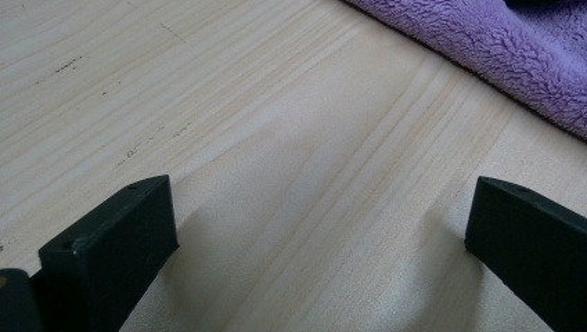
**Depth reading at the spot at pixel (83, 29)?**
143mm

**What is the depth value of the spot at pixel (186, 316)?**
89mm

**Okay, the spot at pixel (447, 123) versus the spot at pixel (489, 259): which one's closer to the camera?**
the spot at pixel (489, 259)

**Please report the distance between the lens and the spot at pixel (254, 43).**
138mm

